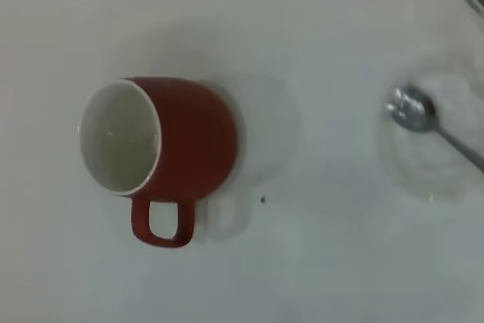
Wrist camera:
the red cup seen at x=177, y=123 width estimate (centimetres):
10.7
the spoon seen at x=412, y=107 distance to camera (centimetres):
43.6
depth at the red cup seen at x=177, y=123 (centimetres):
44.8
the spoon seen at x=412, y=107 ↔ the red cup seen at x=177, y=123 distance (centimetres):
15.3
